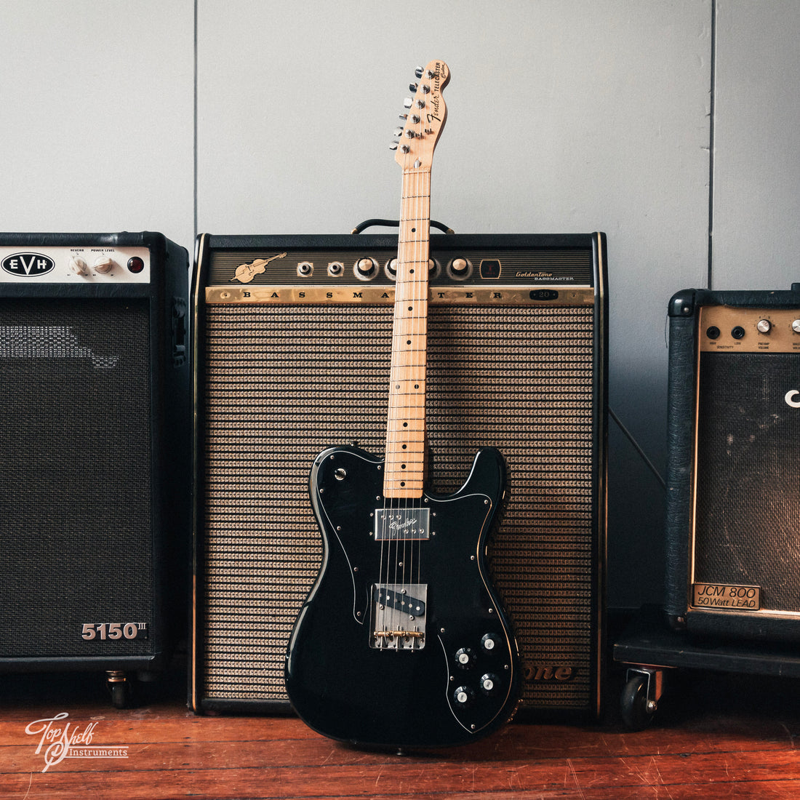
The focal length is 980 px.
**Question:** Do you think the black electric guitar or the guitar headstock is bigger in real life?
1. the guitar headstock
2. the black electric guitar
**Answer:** 2.

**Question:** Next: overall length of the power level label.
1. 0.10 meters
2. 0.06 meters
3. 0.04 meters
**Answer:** 1.

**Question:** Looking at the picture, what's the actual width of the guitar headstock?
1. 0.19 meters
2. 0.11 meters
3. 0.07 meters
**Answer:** 3.

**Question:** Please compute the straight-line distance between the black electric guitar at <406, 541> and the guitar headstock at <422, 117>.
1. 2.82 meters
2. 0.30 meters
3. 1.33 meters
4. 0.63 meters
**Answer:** 4.

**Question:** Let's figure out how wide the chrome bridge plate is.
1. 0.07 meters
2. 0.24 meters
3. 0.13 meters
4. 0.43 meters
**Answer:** 1.

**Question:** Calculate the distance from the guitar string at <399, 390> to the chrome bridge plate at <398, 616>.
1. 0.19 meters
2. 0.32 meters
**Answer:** 2.

